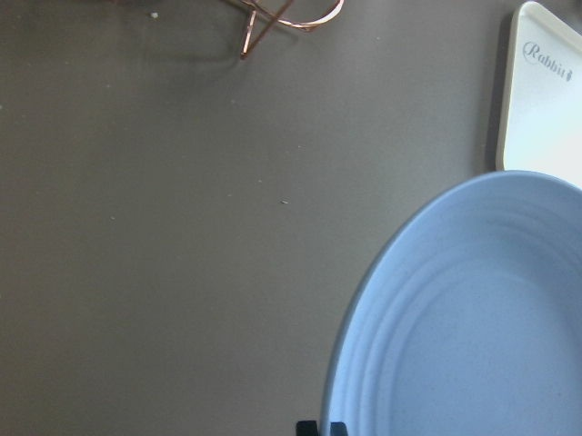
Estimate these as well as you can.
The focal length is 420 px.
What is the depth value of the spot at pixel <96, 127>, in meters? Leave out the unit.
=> 0.25
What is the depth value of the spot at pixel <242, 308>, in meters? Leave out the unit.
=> 0.28
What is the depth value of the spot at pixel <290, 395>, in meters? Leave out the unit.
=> 0.29
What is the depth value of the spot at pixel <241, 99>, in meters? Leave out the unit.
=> 0.30
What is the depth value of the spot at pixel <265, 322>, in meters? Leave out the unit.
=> 0.29
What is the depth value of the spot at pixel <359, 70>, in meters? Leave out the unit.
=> 0.35
